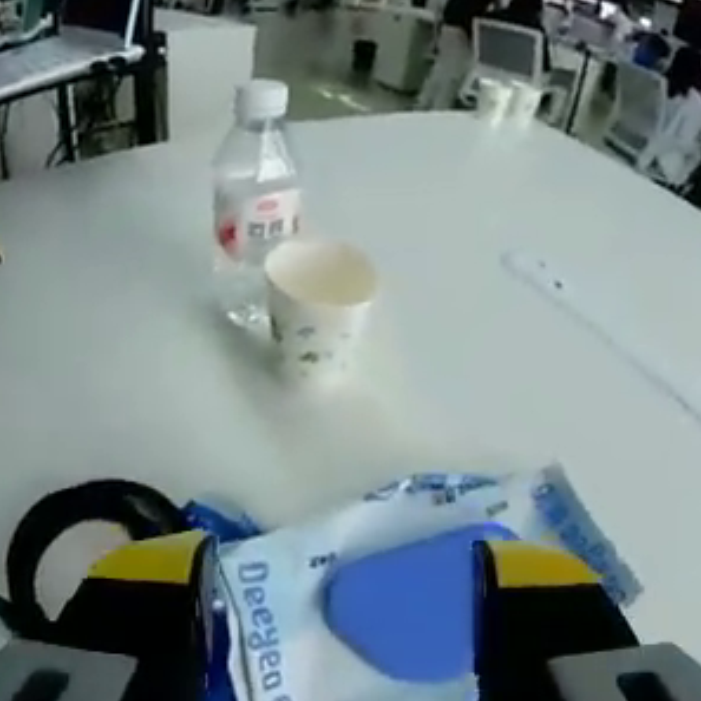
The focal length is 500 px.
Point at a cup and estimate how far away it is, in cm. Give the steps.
Pixel: (322, 279)
Edges: (320, 239), (320, 381)
Size in pixels = 381 − 239 = 142 px
Real size ≈ 9.2 cm
Distance from the camera = focal length × real size / size in pixels = 500 × 9.2 / 142 = 32.4 cm
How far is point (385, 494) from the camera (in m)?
0.238
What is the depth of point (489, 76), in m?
2.594
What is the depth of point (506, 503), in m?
0.256
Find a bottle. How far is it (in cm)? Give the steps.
Pixel: (258, 197)
Edges: (213, 202), (300, 202)
Size in pixels = 300 − 213 = 87 px
Real size ≈ 5.7 cm
Distance from the camera = focal length × real size / size in pixels = 500 × 5.7 / 87 = 32.8 cm
